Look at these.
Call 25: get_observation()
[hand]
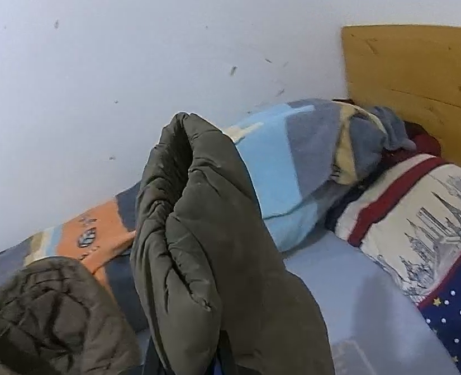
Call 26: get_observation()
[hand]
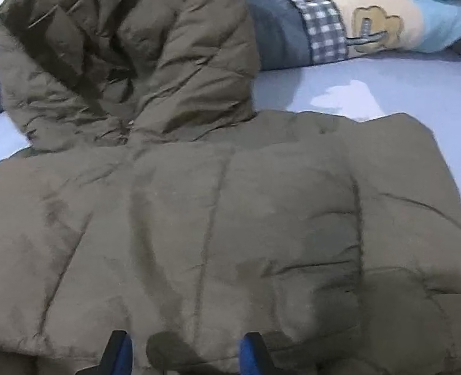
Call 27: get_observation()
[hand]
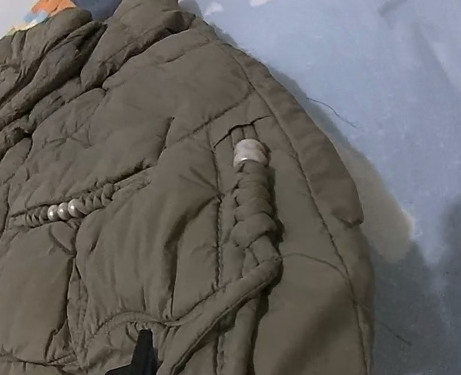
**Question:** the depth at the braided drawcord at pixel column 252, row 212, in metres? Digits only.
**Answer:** 0.106

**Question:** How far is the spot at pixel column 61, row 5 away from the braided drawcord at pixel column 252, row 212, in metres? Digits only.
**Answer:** 0.751

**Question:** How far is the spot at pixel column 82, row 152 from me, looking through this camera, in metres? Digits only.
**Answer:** 0.218

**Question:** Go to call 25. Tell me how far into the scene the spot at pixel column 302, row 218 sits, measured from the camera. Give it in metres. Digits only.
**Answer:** 0.645

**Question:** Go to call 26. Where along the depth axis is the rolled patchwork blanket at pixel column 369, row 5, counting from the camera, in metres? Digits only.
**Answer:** 0.415

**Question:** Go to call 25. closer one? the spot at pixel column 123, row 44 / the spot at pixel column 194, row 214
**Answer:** spot at pixel column 194, row 214

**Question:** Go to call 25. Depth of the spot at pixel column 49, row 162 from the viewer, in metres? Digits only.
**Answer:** 0.924

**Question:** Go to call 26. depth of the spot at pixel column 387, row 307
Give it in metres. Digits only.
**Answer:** 0.145

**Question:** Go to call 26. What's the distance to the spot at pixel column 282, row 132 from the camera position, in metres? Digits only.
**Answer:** 0.296

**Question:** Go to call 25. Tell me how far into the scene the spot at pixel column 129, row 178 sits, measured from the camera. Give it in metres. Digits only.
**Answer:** 1.018

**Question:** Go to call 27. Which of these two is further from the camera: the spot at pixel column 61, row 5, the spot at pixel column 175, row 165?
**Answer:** spot at pixel column 61, row 5

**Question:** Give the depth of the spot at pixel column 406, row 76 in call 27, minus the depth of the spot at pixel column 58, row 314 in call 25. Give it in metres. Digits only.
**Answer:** -0.304

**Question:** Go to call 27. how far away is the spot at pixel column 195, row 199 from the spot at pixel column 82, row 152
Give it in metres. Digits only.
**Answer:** 0.125

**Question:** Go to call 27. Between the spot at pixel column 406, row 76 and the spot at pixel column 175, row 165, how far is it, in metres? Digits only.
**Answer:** 0.143

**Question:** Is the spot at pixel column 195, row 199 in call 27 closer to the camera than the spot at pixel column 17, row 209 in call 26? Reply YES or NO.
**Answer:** YES.

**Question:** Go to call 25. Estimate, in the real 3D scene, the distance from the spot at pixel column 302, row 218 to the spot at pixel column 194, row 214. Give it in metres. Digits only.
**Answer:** 0.558

